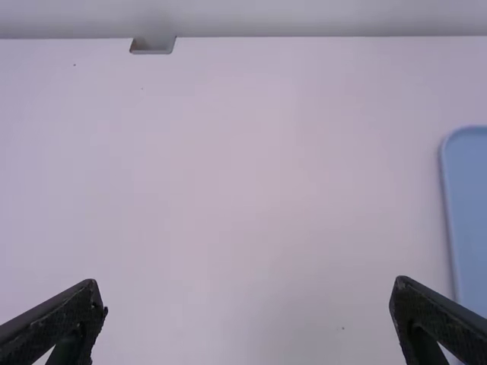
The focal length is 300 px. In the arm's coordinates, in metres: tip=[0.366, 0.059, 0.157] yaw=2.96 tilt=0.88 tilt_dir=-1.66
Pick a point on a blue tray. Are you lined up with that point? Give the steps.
Blue tray: at (464, 150)
Where the gripper would land if it went straight down: (272, 310)
Offset right in the image ≈ 0.204 m
Offset up in the image ≈ 0.150 m
Image right, in the arm's axes = (cos(yaw), sin(yaw)) = (cos(2.96), sin(2.96)) = (-0.984, 0.181)
Image up, in the arm's axes = (-sin(yaw), cos(yaw)) = (-0.181, -0.984)
Move = offset right × image right + offset up × image up = 0.204 × (-0.984, 0.181) + 0.150 × (-0.181, -0.984) = (-0.228, -0.111) m
New position = tip + move = (0.366, 0.059) + (-0.228, -0.111) = (0.138, -0.052) m
Length of the move = √((-0.228)² + (-0.111)²) = 0.254 m
Lined up (within 0.02 m)? 0.254 ≥ 0.02, so no
